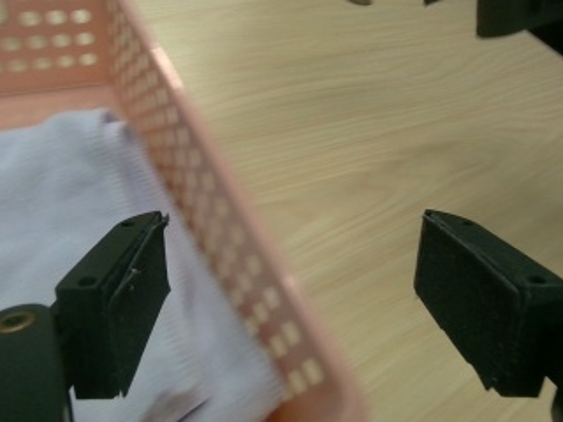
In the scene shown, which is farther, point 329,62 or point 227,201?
point 329,62

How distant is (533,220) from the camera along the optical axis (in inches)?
13.06

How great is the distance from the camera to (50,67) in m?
0.254

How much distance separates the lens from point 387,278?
10.04 inches

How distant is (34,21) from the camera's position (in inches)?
9.10

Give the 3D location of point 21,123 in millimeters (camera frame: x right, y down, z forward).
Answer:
(-174, -58, 241)

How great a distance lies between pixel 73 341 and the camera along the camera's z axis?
0.063 meters

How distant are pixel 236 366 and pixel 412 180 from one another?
0.221 m

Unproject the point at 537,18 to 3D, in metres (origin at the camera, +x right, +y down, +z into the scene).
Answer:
(0.109, -0.083, 0.170)

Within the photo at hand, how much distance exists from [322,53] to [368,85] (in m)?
0.059

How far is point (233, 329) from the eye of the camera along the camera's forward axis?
0.172m

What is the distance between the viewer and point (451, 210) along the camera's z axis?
31.1cm

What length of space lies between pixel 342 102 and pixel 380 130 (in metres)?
0.044

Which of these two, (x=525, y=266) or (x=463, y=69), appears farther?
(x=463, y=69)

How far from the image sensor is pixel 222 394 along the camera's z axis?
15.5 centimetres

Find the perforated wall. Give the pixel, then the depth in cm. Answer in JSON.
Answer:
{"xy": [233, 236], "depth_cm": 16.6}

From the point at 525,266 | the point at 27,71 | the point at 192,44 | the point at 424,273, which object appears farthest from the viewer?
the point at 192,44

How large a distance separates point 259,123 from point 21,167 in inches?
6.91
